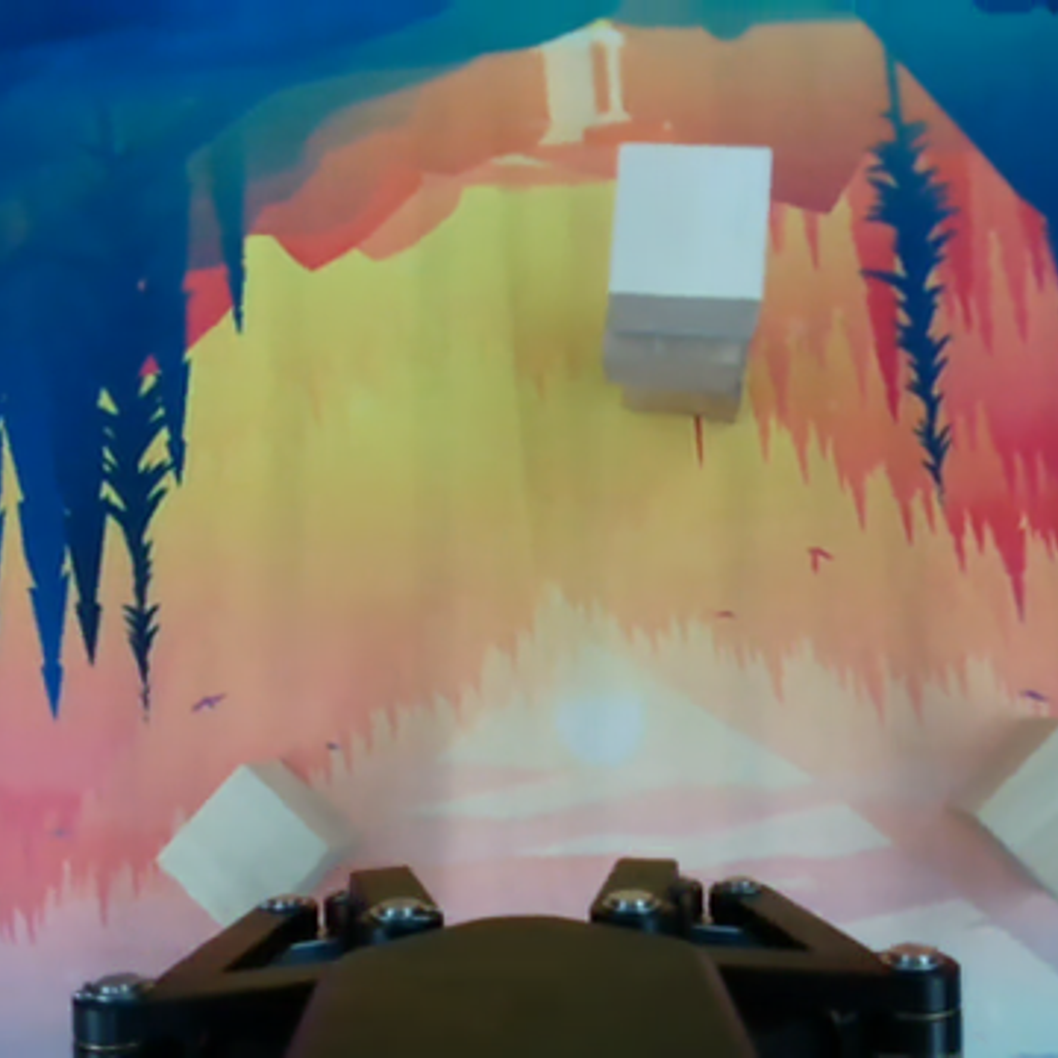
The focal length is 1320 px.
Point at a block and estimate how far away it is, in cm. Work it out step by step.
Location: (257, 850)
Edge pixels: (199, 905), (314, 790)
Apparent size = √((314 − 199)² + (905 − 790)²) = 163 px
True size ≈ 3.8 cm
Distance = focal length × true size ÷ apparent size = 1320 × 3.8 ÷ 163 = 30.8 cm
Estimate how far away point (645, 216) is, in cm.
25.9
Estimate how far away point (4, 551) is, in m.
0.36
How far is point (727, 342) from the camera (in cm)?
27.9
